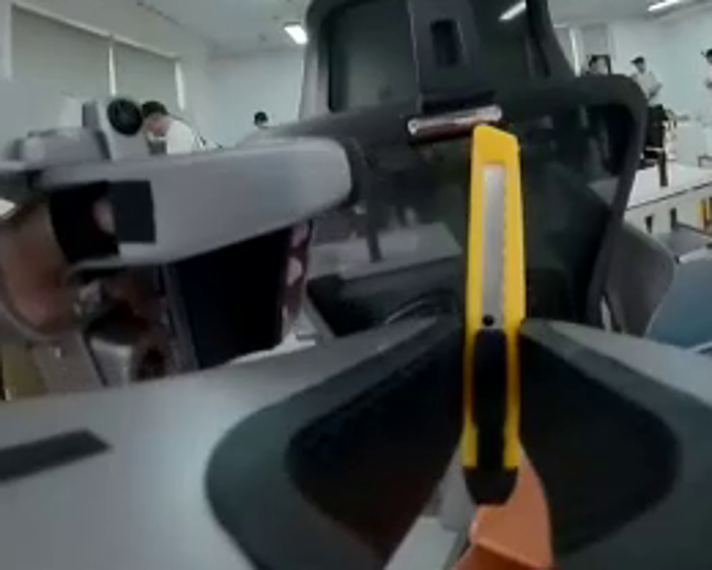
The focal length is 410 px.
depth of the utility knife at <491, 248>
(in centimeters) Approximately 10.7 centimeters.
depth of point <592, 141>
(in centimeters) Approximately 39.7 centimeters.
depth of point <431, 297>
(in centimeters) Approximately 57.3 centimeters.
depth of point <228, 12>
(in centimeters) Approximately 382.8 centimeters.
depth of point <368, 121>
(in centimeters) Approximately 38.5 centimeters.
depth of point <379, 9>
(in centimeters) Approximately 36.2 centimeters.
